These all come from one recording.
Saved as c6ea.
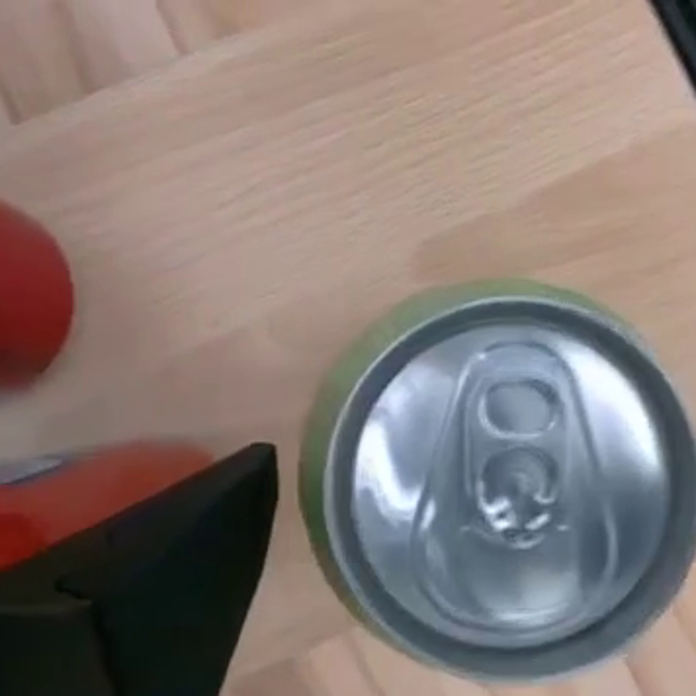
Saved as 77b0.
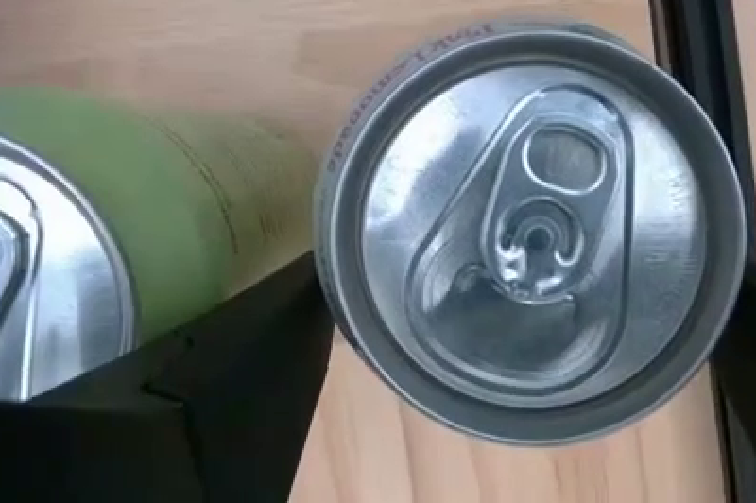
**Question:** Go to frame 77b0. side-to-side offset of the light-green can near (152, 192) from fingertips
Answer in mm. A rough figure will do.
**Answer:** left by 57 mm

